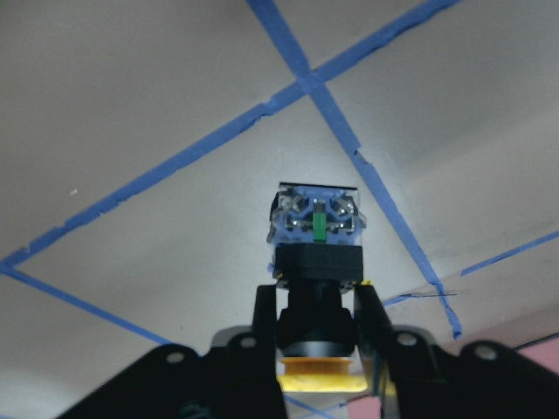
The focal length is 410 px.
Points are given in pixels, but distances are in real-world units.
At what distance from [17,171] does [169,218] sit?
0.287 ft

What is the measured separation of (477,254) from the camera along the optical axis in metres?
0.345

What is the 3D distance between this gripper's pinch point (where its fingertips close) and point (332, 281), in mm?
18

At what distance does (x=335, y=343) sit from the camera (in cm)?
13.6

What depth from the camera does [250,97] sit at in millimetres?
210

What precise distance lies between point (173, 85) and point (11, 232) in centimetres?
15.1

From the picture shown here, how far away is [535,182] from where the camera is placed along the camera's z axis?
288mm

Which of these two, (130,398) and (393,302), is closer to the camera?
(130,398)

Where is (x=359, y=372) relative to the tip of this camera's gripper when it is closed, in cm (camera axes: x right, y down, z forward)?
(1.7, 2.6, 0.3)

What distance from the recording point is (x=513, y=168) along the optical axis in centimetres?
27.4

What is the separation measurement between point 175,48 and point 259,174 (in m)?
0.088

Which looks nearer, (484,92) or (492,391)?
(492,391)

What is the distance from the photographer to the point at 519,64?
21.7cm

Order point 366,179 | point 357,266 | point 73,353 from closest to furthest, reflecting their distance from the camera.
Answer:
point 357,266
point 366,179
point 73,353

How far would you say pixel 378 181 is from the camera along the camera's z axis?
26.6cm

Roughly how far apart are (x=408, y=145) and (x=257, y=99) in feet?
0.321

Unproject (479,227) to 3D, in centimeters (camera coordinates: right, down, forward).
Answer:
(14.9, 1.5, 31.7)

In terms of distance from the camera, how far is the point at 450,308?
412 mm

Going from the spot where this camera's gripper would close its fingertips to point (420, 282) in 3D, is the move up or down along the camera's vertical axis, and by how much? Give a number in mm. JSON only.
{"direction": "down", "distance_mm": 28}

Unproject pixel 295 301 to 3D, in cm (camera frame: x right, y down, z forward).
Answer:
(0.3, 3.3, 14.4)

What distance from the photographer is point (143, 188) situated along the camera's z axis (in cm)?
24.5

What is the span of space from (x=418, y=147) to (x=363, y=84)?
61 mm

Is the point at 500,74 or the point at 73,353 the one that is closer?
the point at 500,74

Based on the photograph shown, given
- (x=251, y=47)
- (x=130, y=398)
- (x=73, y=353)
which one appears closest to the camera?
(x=130, y=398)

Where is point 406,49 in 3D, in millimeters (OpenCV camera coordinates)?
(60, -79, 203)

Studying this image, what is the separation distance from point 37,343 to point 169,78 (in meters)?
0.290

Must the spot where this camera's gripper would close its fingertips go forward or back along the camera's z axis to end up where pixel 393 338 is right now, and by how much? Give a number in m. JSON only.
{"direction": "back", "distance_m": 0.047}
